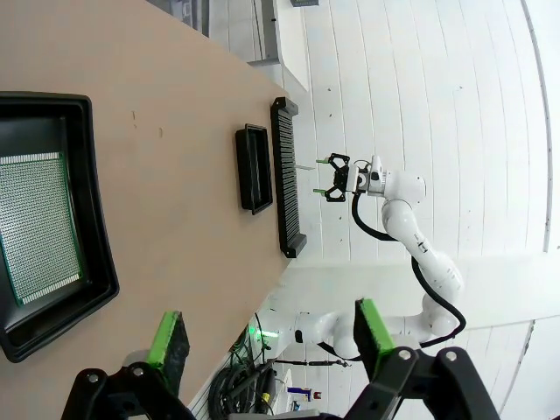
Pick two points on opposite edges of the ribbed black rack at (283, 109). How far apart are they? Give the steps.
Real size ≈ 47.5 cm
Opposite edges: (283, 97), (294, 257)
Size in pixels = √((294 - 283)² + (257 - 97)²) = 160 px
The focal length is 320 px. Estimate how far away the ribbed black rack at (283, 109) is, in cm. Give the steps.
Depth = focal length · real size / size in pixels = 320 · 47.5 / 160 = 95.0 cm
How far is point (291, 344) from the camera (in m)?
2.354
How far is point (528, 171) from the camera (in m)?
1.699
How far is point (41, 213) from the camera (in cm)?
21.5
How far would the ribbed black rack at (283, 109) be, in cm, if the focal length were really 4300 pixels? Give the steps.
Depth = focal length · real size / size in pixels = 4300 · 47.5 / 160 = 1276.6 cm
